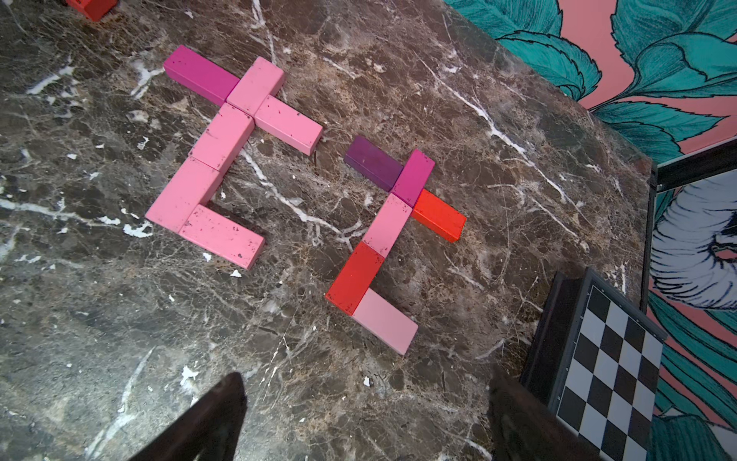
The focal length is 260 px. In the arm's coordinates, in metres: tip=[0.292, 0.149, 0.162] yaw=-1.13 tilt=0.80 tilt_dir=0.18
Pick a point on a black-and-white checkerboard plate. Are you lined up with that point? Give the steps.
Black-and-white checkerboard plate: at (610, 367)
Going straight down, the gripper lands at: (323, 347)
Offset right in the picture ≈ 0.301 m
Offset up in the picture ≈ -0.020 m
Picture right, in the arm's axes = (cos(yaw), sin(yaw)) = (cos(-1.13), sin(-1.13)) = (0.427, -0.904)
Picture up, in the arm's axes = (-sin(yaw), cos(yaw)) = (0.904, 0.427)
Move = offset right * picture right + offset up * picture up = 0.301 * (0.427, -0.904) + (-0.020) * (0.904, 0.427) = (0.110, -0.281) m
Target = tip + move = (0.292, 0.149) + (0.110, -0.281) = (0.402, -0.132) m
Length of the move = sqrt(0.110^2 + (-0.281)^2) = 0.302 m
Lined up (within 0.02 m)? 0.302 >= 0.02, so no
